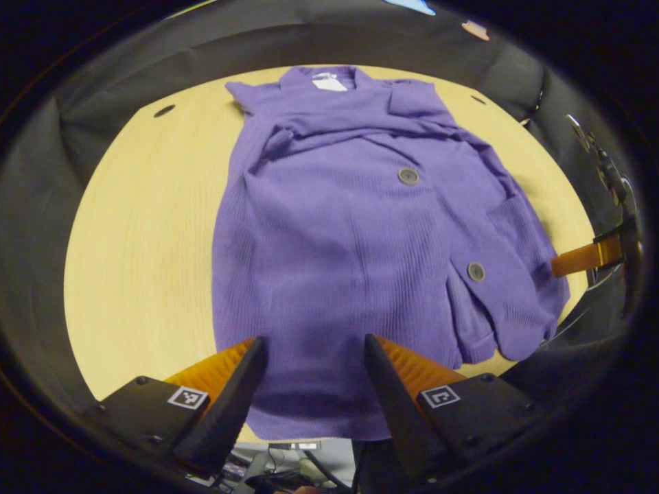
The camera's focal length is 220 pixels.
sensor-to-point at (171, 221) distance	0.222 metres
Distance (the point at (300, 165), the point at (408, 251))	0.157 metres
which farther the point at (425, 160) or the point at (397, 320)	The point at (425, 160)
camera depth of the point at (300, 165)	0.233 metres
